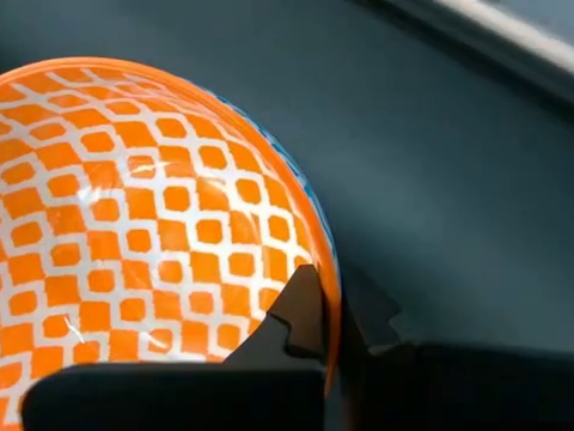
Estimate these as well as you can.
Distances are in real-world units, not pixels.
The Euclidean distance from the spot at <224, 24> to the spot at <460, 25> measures 219 millimeters.
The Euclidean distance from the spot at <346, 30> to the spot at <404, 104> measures 89 millimeters.
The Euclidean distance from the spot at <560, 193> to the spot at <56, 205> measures 339 millimeters.
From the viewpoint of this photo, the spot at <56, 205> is 145 millimeters away.
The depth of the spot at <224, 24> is 385 millimeters.
